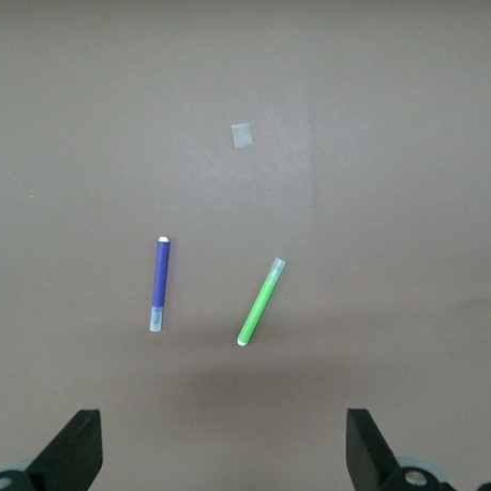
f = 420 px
Which direction, left or right, is a sideways-moving arm going if it passes over the green pen at 263,297 before the purple pen at 163,243?
Answer: Left
Sweeping the green pen at 263,297 closer to the purple pen at 163,243: fingers go on which side of the green pen at 263,297, left or right, in the camera view?
Answer: Right
